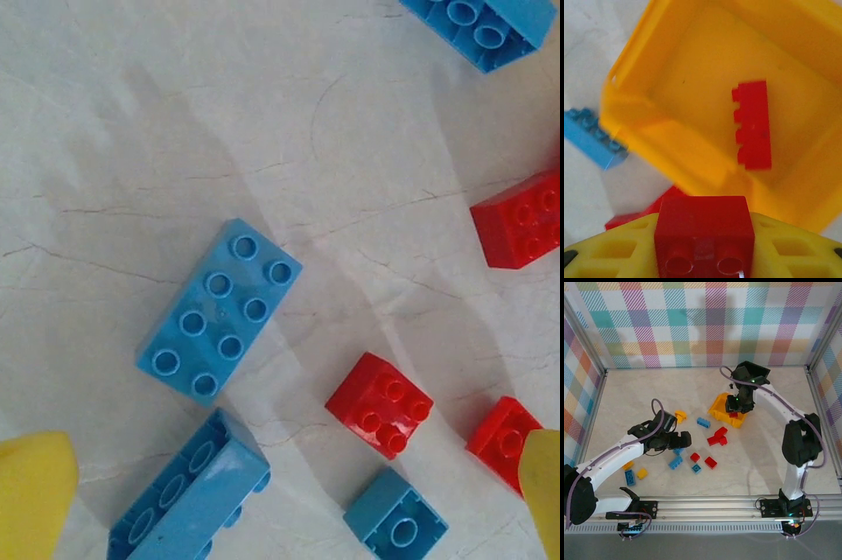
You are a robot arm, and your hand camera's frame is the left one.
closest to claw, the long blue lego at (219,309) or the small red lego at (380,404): long blue lego
